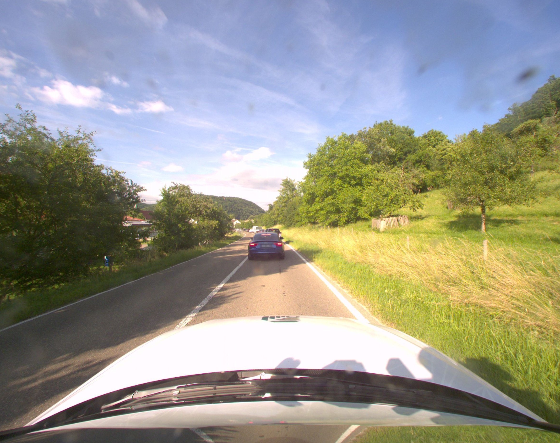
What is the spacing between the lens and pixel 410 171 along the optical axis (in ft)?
106

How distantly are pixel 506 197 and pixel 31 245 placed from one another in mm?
19370

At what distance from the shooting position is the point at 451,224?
1639cm

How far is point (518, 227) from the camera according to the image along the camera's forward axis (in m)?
11.9

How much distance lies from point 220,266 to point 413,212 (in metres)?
23.3

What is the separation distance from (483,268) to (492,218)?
1466 cm

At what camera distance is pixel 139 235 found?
10.1 m

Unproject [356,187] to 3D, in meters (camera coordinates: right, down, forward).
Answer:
(9.73, -4.24, 29.57)

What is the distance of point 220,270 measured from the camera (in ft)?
28.3

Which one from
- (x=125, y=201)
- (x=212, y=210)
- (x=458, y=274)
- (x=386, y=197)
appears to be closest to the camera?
(x=458, y=274)

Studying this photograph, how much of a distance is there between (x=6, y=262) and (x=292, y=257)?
10133 millimetres

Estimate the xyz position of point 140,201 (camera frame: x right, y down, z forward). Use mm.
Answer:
(-6344, -892, 10498)

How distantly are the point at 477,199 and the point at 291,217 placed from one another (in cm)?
4305

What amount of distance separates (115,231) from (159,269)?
2.08 metres

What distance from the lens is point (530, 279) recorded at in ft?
14.9

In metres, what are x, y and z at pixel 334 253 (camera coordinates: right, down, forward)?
(2.66, 1.56, 11.35)

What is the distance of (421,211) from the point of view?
952 inches

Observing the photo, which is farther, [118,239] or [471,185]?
[471,185]

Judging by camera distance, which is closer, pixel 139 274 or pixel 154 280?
pixel 154 280

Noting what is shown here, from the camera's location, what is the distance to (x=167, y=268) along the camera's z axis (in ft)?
30.9

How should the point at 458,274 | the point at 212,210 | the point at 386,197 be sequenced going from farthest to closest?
the point at 212,210
the point at 386,197
the point at 458,274

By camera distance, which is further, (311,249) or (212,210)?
(212,210)

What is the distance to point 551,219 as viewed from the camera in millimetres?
12191
